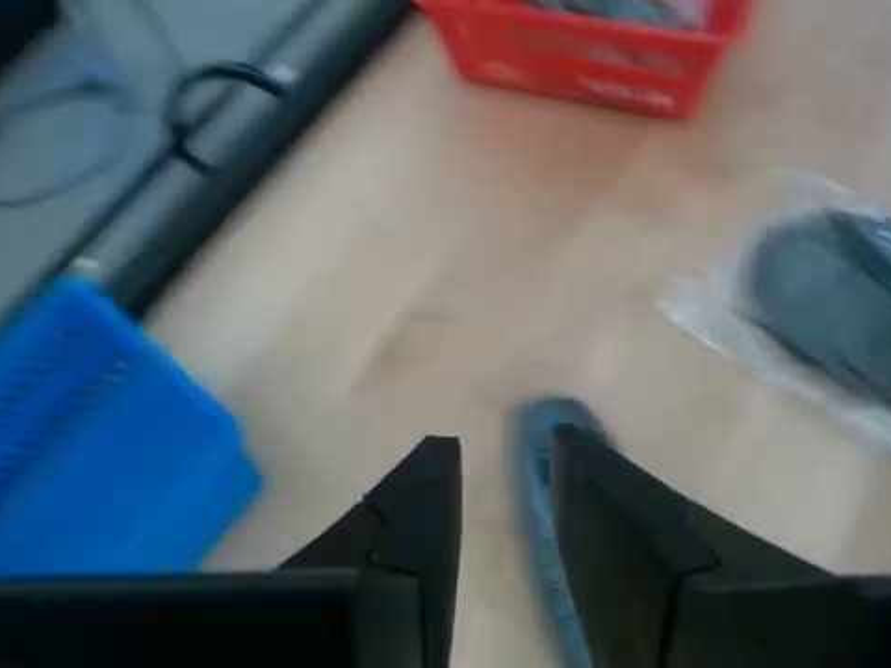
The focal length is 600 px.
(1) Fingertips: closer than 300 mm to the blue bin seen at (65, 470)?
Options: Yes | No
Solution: Yes
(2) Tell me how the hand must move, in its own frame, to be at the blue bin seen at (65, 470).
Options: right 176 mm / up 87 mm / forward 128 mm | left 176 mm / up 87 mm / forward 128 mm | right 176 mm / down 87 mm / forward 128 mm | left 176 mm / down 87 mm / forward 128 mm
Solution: left 176 mm / down 87 mm / forward 128 mm
